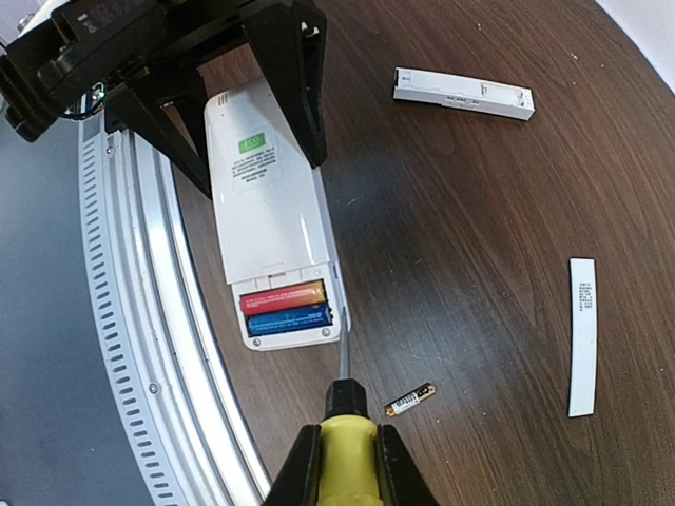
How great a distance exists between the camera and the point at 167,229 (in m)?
0.326

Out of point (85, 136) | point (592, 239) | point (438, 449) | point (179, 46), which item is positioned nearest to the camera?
point (179, 46)

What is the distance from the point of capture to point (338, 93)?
0.357 m

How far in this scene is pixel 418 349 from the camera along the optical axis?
289mm

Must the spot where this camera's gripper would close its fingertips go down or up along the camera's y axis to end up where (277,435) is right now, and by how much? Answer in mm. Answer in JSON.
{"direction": "down", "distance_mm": 104}

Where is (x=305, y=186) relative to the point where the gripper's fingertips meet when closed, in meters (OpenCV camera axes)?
(-0.018, -0.083, 0.065)

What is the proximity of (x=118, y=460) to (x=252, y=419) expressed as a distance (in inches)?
6.33

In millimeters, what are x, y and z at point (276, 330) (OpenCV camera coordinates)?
(-31, 37, 162)

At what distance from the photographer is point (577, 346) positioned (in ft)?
0.905

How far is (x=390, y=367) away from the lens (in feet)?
0.940

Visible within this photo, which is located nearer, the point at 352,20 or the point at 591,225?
the point at 591,225

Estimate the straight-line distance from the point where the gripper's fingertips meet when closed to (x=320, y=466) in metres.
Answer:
0.023

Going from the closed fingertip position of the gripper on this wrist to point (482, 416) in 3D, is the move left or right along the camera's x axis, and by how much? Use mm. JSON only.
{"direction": "right", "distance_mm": 119}

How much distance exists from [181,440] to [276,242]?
241mm

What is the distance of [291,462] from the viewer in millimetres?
69

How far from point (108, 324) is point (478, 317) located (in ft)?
1.164

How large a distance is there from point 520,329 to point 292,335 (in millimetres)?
224

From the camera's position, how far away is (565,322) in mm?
286

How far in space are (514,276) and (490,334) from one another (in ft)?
0.188

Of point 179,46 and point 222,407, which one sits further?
point 222,407

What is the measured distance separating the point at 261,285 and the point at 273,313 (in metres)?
0.015

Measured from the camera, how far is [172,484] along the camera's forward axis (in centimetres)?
26.2

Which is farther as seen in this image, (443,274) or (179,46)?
(443,274)

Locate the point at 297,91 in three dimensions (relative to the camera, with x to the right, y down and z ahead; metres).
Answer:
(-0.018, -0.064, 0.132)

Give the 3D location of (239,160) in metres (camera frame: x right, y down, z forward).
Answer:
(-0.050, -0.044, 0.166)

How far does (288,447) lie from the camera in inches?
10.72

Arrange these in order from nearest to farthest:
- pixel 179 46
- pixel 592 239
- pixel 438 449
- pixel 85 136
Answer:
pixel 179 46
pixel 438 449
pixel 592 239
pixel 85 136
